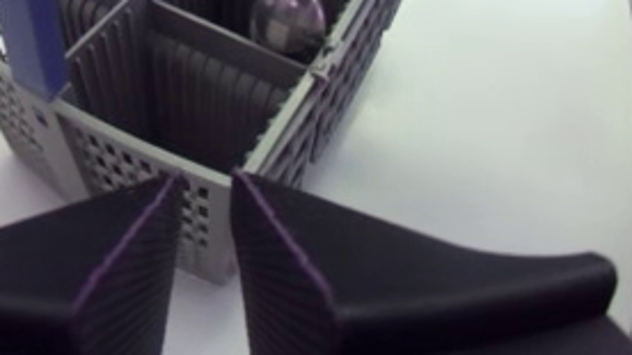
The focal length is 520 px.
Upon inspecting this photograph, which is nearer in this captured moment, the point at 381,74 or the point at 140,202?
the point at 140,202

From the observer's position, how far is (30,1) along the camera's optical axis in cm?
11.2

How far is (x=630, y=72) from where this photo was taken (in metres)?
0.381

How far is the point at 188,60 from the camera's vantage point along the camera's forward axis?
0.195 metres

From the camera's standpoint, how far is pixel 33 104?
0.153 m

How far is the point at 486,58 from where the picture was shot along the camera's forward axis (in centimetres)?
35.6

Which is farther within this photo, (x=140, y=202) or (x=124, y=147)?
(x=124, y=147)

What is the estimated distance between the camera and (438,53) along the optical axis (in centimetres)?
35.0

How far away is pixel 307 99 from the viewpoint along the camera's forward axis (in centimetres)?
17.1

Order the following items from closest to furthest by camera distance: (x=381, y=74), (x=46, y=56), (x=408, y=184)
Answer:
(x=46, y=56), (x=408, y=184), (x=381, y=74)

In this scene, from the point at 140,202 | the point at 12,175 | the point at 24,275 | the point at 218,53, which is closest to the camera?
the point at 24,275

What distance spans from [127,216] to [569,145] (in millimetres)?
329

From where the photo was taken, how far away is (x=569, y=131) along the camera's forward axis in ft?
1.103

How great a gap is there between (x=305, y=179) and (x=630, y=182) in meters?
0.235

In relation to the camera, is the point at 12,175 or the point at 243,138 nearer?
the point at 243,138

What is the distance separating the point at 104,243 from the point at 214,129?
0.160m

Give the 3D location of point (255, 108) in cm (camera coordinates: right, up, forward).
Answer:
(-2.3, 2.6, 19.7)

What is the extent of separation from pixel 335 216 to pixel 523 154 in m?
0.274

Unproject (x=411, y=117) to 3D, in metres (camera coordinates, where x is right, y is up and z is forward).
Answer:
(0.059, 0.035, 0.318)

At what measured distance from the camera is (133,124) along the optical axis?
0.703 feet

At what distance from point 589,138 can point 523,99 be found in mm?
59

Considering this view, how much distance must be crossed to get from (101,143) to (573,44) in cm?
37.4

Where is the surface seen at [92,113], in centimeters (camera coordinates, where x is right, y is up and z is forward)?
(-8.4, 2.2, 18.3)
